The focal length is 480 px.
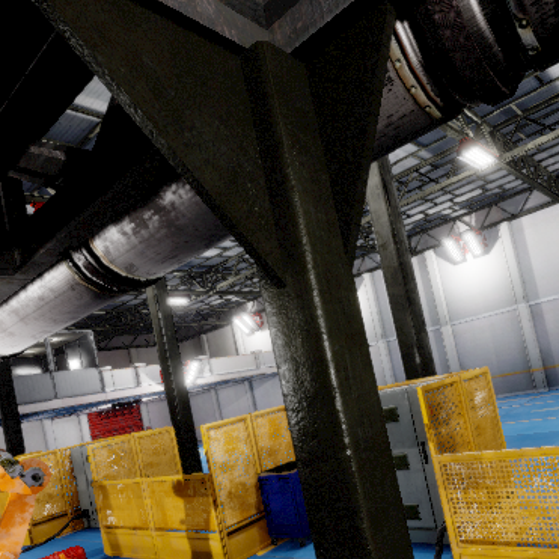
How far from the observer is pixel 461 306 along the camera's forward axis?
23.1 metres

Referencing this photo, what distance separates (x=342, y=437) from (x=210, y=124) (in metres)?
0.81

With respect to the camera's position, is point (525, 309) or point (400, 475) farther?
point (525, 309)

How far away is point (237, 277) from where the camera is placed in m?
23.4

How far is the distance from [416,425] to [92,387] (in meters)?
20.1

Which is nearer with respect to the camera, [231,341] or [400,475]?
[400,475]

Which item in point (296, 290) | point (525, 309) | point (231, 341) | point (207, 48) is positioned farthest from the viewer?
point (231, 341)

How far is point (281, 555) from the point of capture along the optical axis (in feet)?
23.2

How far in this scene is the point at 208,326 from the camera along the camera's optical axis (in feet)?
123

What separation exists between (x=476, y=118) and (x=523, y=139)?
3.28 metres

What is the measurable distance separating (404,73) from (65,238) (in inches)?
66.9

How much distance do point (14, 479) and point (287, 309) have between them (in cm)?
544

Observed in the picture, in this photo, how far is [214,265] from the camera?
80.6 ft

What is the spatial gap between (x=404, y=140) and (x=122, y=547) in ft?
33.4

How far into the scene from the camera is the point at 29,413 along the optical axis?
21334mm

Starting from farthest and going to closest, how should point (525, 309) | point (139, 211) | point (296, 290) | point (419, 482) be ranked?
point (525, 309) > point (419, 482) > point (139, 211) > point (296, 290)

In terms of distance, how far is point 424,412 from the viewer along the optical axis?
191 inches

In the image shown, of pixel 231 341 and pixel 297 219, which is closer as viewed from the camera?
pixel 297 219

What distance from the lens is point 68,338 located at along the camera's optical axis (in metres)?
24.8

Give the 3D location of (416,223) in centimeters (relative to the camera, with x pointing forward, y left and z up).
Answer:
(2366, -686, 263)

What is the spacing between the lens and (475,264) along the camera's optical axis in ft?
74.5

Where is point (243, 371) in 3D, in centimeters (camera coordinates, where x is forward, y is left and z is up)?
(2933, 204, -573)

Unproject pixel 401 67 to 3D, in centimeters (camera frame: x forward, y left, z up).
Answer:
(138, -34, 56)
